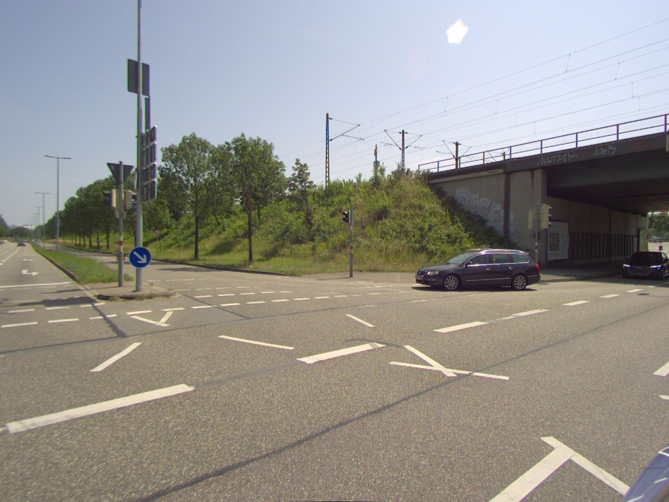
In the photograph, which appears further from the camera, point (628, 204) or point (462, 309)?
point (628, 204)

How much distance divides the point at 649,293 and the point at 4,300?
64.1 ft

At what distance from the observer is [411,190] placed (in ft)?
105

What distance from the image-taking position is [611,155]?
24535 mm

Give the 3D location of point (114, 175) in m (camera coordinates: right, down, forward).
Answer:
(-7.45, -2.44, 14.12)

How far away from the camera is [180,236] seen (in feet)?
226

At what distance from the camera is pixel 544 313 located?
30.4 feet

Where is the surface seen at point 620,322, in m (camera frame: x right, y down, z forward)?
(5.79, 1.39, 8.36)

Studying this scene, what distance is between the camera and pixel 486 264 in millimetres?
15106

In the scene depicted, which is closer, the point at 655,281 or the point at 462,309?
the point at 462,309

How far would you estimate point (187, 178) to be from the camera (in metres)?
33.2

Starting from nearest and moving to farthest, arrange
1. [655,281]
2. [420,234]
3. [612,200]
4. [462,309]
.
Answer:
1. [462,309]
2. [655,281]
3. [420,234]
4. [612,200]

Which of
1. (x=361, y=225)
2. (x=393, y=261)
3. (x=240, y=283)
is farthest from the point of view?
(x=361, y=225)

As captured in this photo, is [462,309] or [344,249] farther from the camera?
[344,249]

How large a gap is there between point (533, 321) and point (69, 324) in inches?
351

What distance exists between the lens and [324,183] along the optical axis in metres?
45.6

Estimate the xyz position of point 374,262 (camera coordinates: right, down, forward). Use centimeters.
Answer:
(225, 61, 2362)

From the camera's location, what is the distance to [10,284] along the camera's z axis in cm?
1552

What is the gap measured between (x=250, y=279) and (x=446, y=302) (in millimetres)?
9601

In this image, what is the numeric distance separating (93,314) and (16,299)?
13.8 feet

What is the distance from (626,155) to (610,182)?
1.98 m

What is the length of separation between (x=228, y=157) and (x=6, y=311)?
1765 cm

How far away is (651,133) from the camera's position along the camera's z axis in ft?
69.5
